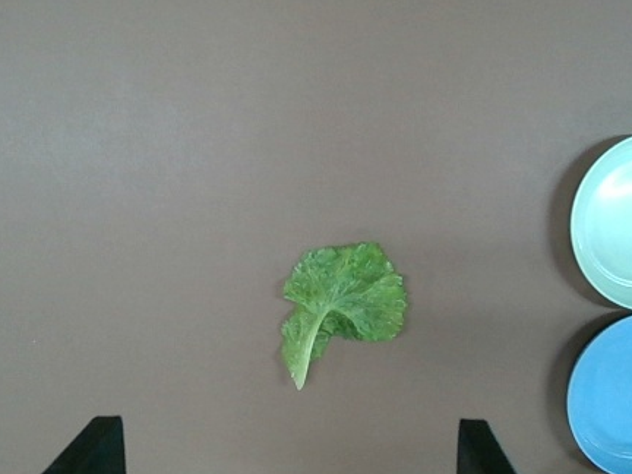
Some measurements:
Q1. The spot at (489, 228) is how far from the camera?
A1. Approximately 62.9 cm

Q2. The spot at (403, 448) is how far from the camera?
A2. Approximately 64.9 cm

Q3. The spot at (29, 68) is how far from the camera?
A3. Approximately 59.2 cm

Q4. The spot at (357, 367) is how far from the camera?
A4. Approximately 63.8 cm

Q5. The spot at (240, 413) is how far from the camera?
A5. Approximately 63.7 cm

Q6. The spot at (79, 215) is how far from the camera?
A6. Approximately 60.9 cm

